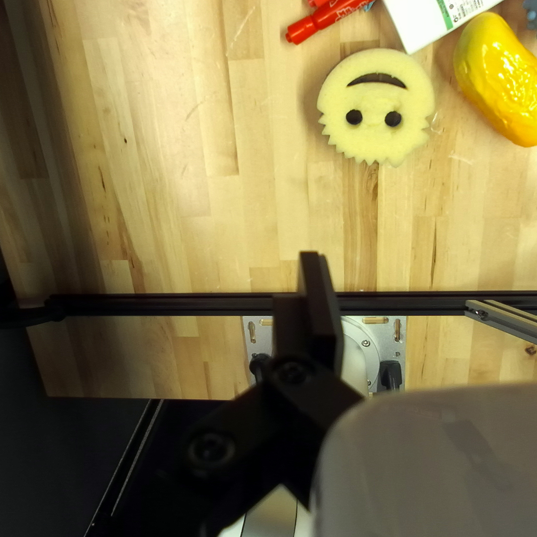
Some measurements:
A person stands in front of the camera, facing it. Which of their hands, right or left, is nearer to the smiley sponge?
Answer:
left
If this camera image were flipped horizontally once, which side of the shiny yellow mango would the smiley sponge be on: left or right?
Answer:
right
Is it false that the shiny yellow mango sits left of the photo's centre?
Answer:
yes
